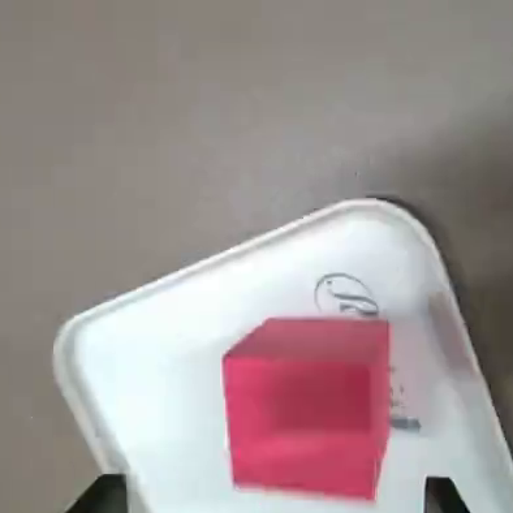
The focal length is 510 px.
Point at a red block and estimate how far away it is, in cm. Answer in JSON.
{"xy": [307, 380], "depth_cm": 19.9}
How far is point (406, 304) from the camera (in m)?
0.239
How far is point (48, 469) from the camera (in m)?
0.334
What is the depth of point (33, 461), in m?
0.335
